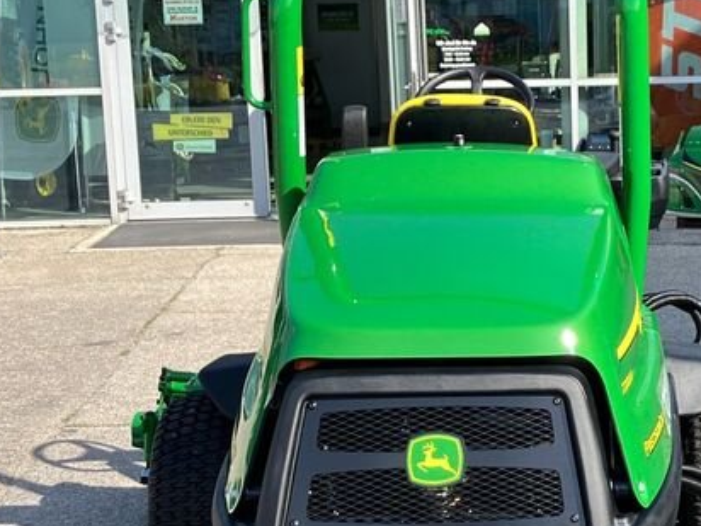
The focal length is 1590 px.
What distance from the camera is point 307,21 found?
17.9 metres

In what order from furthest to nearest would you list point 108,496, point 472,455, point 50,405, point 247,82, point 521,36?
point 521,36 → point 50,405 → point 108,496 → point 247,82 → point 472,455

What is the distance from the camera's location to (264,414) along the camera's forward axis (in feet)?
10.9

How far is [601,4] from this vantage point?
14.5 metres

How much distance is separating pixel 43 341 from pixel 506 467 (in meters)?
6.39

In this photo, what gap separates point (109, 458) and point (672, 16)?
9.23 metres

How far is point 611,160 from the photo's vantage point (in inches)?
188

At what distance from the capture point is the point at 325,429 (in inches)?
124

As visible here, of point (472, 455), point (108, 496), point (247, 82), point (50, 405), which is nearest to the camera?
point (472, 455)

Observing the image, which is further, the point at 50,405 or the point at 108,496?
the point at 50,405

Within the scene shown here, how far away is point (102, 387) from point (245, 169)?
7.21 metres

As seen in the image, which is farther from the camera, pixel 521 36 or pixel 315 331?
pixel 521 36

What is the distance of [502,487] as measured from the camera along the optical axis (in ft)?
10.1

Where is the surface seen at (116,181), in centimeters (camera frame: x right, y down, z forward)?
(-207, -73, 1488)

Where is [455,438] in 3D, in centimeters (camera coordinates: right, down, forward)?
(20, 34, 309)

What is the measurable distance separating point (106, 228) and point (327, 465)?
38.3 ft

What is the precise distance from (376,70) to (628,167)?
14899 mm

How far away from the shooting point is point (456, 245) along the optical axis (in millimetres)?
3424

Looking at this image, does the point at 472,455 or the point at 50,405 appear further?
the point at 50,405

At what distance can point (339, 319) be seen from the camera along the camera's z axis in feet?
10.5

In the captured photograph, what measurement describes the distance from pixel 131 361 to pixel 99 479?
2.22 meters

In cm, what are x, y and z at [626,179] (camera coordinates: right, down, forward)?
(73, -22, 417)

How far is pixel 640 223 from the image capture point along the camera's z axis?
418 cm
